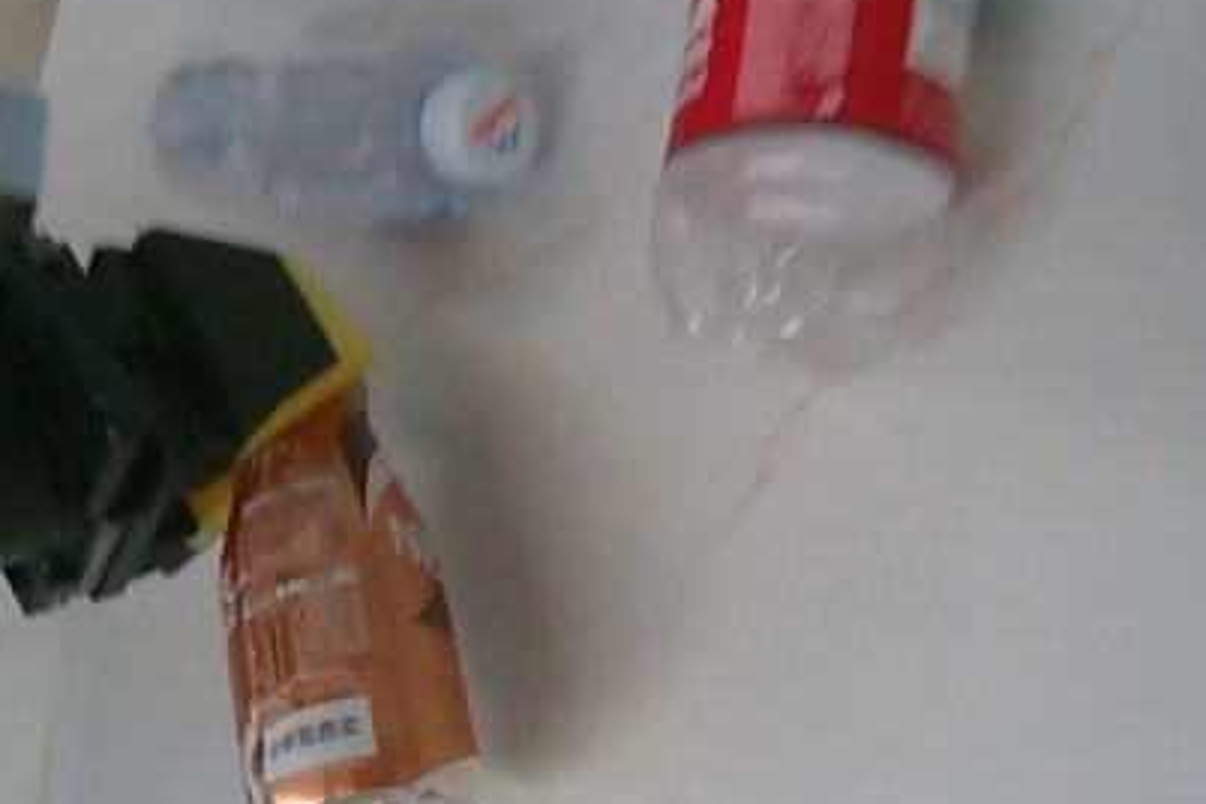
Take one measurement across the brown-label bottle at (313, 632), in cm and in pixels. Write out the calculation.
True size: about 5.4 cm
Edges: (228, 648), (449, 609)
Size in the image = sqrt((449 - 228)^2 + (648 - 609)^2) = 224 px
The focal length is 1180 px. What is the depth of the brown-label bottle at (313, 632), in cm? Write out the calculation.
Distance from the camera = focal length * true size / size in the image = 1180 * 5.4 / 224 = 28.4 cm
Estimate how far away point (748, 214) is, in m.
0.242
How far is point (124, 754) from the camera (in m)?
0.471
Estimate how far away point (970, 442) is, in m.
0.257
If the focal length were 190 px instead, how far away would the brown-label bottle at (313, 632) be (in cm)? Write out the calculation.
Distance from the camera = focal length * true size / size in the image = 190 * 5.4 / 224 = 4.6 cm
